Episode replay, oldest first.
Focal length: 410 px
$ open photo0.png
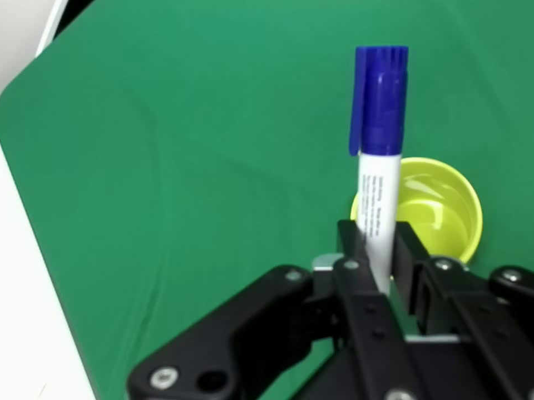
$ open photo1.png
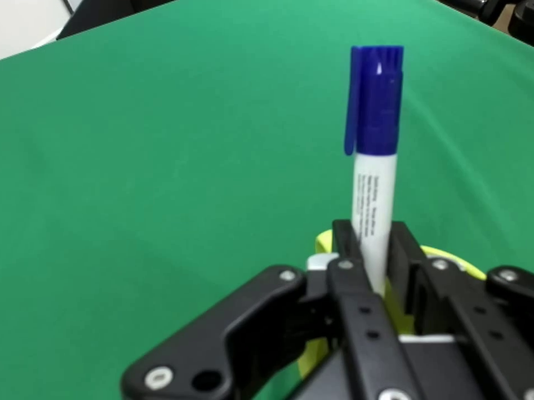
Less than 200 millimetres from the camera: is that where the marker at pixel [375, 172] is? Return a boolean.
True
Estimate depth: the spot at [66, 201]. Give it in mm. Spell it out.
Three hundred sixty millimetres
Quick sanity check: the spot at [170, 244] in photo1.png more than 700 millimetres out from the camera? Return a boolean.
False
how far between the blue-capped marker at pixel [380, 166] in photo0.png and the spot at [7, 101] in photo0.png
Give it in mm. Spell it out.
Six hundred seventy millimetres
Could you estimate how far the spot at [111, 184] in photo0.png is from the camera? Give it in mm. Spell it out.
Five hundred nineteen millimetres
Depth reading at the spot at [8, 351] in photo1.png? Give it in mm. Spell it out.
Two hundred eighty millimetres
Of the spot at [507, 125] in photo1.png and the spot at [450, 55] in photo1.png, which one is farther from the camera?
The spot at [450, 55] in photo1.png
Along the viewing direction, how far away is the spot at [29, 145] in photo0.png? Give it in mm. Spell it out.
Six hundred one millimetres
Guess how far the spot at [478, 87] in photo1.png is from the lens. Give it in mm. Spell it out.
Three hundred seventy-four millimetres
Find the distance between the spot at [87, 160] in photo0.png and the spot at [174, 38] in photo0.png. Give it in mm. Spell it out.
One hundred ninety-three millimetres
